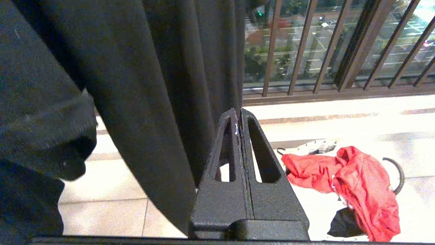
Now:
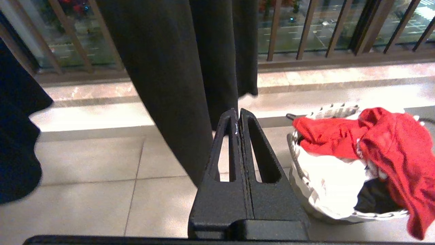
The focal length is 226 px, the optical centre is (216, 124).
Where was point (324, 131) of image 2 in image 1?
[307, 166]
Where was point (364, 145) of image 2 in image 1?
[336, 182]
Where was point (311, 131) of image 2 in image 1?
[296, 166]
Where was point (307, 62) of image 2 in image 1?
[297, 97]
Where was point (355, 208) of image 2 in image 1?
[328, 233]
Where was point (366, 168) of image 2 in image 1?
[338, 199]
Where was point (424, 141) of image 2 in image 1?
[383, 180]
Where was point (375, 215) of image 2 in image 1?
[342, 239]
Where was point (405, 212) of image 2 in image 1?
[367, 236]
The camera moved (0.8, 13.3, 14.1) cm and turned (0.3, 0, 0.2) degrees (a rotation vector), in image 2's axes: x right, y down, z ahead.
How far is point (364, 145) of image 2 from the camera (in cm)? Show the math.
Match in image 1: (336, 182)
Lens distortion: small
With the camera's turn undone = (336, 182) rotated by (-0.3, 0, -0.2) degrees = (336, 183)
Disparity in y = 183 - 145 = 38 px
Pixels from centre = 183 - 124 = 59 px
Depth = (focal length * move down - pixels from centre * move ahead) / disparity = (226 * 13.3 - 59 * 14.1) / 38 = (3005.8 - 831.9) / 38 = 2173.9 / 38 = 57.2 cm
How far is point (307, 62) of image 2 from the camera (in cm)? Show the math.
Match in image 1: (297, 97)
Lens distortion: small
With the camera's turn undone = (297, 97) rotated by (-0.3, 0, -0.2) degrees = (297, 98)
Disparity in y = 98 - 62 = 36 px
Pixels from centre = 98 - 124 = -26 px
Depth = (focal length * move down - pixels from centre * move ahead) / disparity = (226 * 13.3 - (-26) * 14.1) / 36 = (3005.8 - (-366.6)) / 36 = 3372.4 / 36 = 93.7 cm
